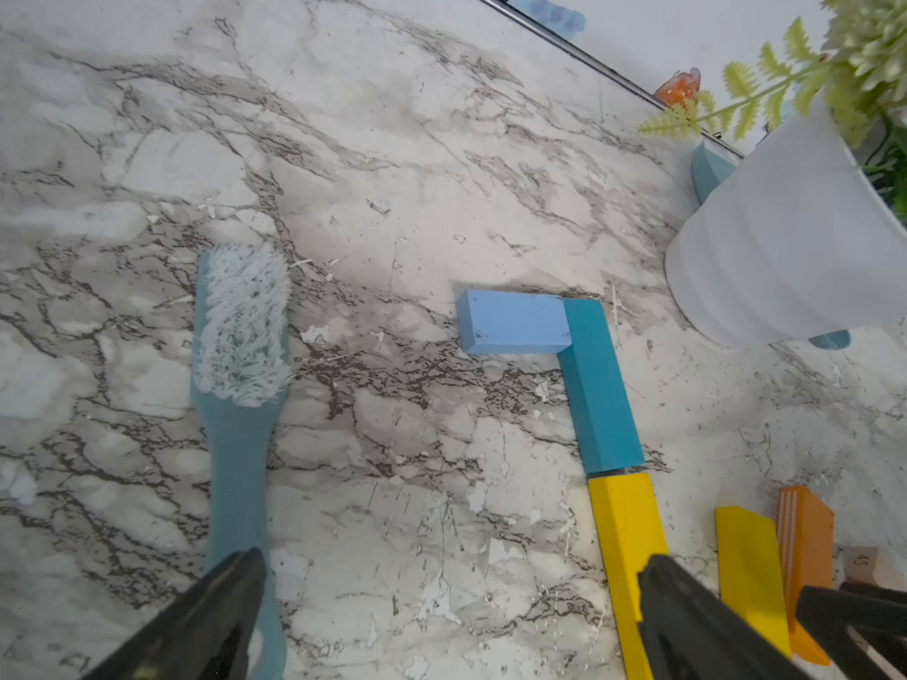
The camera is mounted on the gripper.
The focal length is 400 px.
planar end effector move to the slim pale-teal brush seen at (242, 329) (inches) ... left 3 and up 1
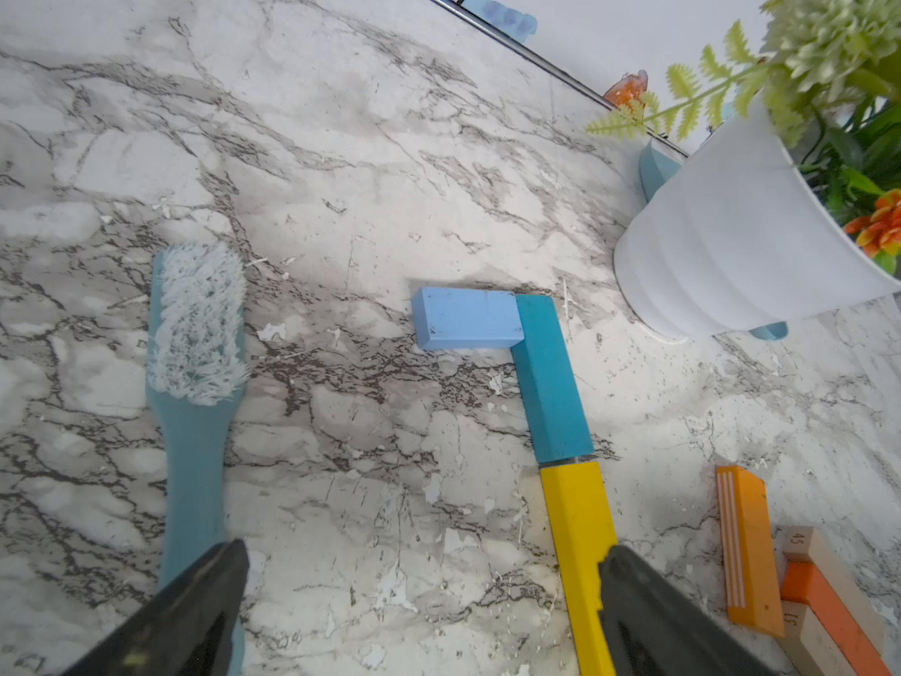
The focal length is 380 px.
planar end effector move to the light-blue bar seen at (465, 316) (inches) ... right 1 and up 0
